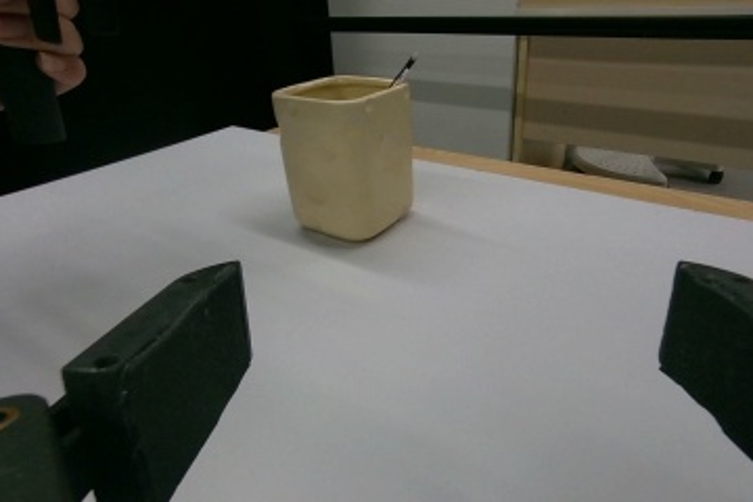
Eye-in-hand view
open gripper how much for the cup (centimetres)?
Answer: 9.9cm
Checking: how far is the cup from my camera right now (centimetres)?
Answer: 31.2cm
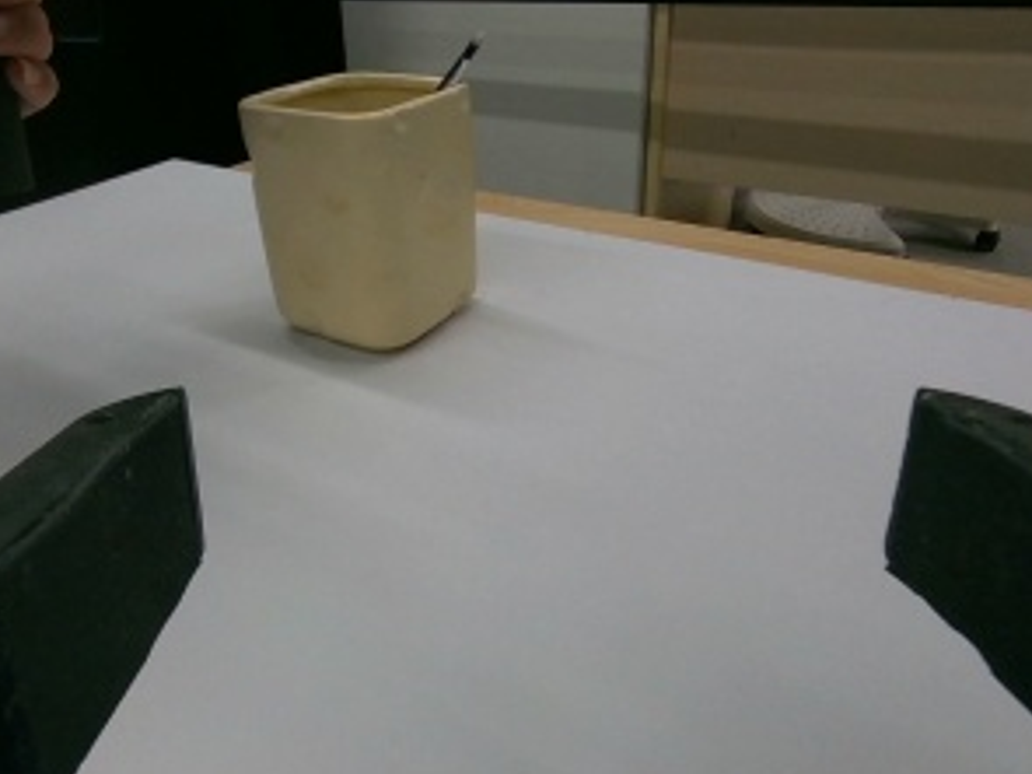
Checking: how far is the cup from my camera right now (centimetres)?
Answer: 30.9cm
